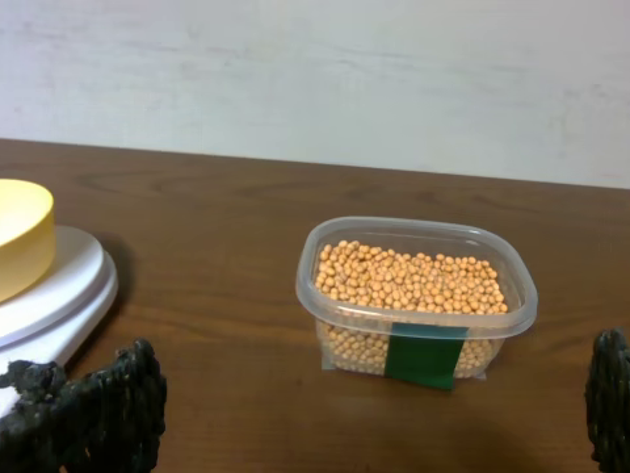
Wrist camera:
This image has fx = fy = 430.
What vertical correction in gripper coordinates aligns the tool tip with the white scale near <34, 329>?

The up/down move of the end effector in its own frame that lines it up with the white scale near <34, 329> is 9.3 centimetres down.

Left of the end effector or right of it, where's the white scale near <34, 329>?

To center on the white scale near <34, 329>, the arm must translate left.

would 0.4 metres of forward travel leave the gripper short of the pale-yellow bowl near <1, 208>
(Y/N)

N

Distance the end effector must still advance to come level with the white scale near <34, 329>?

The forward distance from the fingertips along the approach axis to the white scale near <34, 329> is 14.3 centimetres.

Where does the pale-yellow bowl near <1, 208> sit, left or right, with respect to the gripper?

The side of the gripper that the pale-yellow bowl near <1, 208> is on is the left.

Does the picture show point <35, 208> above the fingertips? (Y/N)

Y.

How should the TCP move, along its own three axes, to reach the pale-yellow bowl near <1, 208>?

The fingertips will meet the pale-yellow bowl near <1, 208> after a gripper-frame move of 27.6 centimetres to the left, 4.2 centimetres down and 22.2 centimetres forward.

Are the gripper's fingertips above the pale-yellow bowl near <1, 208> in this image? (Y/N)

N.

